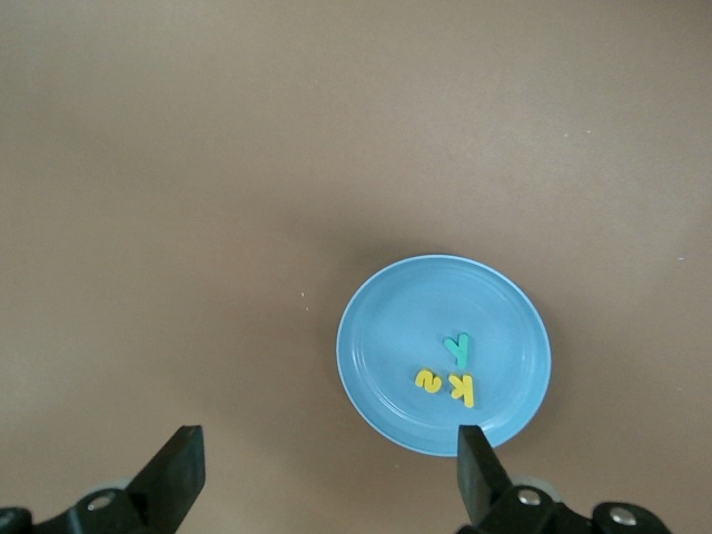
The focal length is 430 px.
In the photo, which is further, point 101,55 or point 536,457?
point 101,55

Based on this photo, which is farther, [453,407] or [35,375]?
[35,375]

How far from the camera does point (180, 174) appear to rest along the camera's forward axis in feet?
1.519

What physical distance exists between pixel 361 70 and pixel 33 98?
390 mm

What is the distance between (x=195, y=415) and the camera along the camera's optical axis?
1.679 ft

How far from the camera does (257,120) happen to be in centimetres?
43.1

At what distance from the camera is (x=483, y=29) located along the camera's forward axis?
14.44 inches

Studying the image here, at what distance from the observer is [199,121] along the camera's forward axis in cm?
44.7

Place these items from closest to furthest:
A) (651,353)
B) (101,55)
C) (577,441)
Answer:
(651,353) → (577,441) → (101,55)

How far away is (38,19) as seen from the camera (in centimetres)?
47.6

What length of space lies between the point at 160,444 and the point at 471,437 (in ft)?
1.682

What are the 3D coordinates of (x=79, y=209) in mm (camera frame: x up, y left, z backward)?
(73, 330, -505)

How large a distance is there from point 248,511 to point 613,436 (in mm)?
411

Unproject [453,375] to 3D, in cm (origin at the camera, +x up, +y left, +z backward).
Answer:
(-10.0, -9.0, -41.5)

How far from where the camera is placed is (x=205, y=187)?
1.504 ft

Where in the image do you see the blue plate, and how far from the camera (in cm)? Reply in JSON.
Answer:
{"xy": [401, 334], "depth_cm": 42.5}

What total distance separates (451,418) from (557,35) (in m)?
0.356

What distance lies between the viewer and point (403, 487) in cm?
45.9
